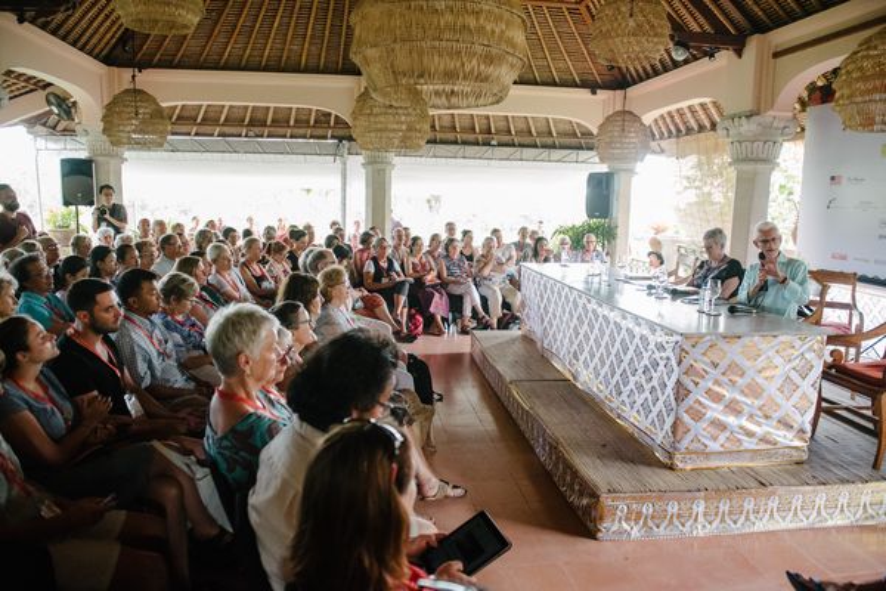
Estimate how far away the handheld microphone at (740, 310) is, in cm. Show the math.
Opposite edges: (727, 310), (756, 310)
True size parallel to the image plane ~ 20.3 cm
Size in the image = 756 - 727 = 29 px
Focal length ~ 640 px
Depth = focal length * true size / size in the image = 640 * 20.3 / 29 = 448.0 cm
